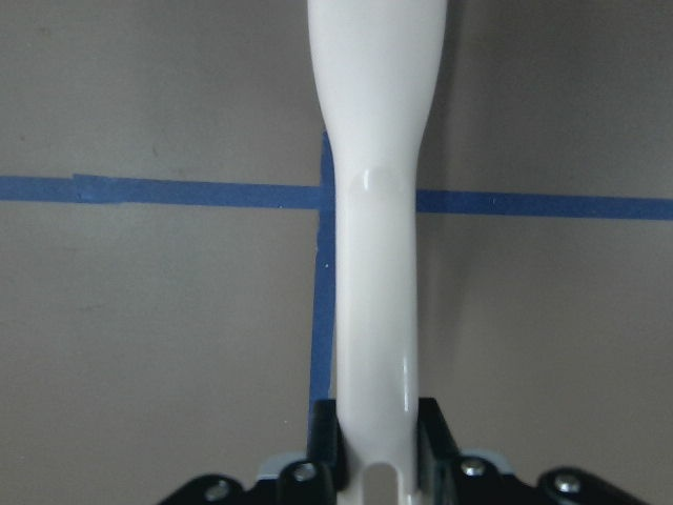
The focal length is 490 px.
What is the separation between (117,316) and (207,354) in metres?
0.042

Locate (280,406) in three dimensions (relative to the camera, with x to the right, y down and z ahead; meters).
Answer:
(-0.030, 0.076, 0.235)

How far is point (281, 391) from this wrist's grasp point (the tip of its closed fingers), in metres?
0.083

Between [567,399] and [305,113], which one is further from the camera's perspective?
[567,399]

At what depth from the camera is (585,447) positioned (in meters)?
0.263

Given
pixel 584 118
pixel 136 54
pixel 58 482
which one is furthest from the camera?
pixel 58 482

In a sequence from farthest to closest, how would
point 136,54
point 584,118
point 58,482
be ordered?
point 58,482
point 584,118
point 136,54

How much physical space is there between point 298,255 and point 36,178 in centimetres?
10.7

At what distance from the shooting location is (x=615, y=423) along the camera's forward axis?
259 mm

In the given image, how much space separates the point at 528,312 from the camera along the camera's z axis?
0.231m

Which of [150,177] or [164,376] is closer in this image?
[150,177]

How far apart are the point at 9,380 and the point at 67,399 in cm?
2.6

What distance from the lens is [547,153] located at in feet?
0.678

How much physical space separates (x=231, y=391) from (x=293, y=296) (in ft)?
0.188

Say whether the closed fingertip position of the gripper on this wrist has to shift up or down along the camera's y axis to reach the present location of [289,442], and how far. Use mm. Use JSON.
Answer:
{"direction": "down", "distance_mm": 36}

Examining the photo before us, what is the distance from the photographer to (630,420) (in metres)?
0.259

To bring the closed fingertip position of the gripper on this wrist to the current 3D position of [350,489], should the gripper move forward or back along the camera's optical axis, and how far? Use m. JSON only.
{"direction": "back", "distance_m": 0.021}

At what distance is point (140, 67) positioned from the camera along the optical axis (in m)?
0.181

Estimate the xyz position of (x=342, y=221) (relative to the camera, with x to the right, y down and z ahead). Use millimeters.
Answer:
(0, -8, 148)

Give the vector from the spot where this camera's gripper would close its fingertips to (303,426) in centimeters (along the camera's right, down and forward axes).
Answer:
(-3.0, 2.8, 8.0)

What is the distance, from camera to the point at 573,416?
25.5cm

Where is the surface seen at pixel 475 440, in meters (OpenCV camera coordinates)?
(0.069, 0.100, 0.253)

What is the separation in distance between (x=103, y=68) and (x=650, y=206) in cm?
23.7

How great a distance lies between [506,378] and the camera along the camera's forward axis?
242mm

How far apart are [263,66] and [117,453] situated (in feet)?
0.633

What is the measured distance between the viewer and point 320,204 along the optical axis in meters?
0.204

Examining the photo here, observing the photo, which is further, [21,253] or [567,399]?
[567,399]
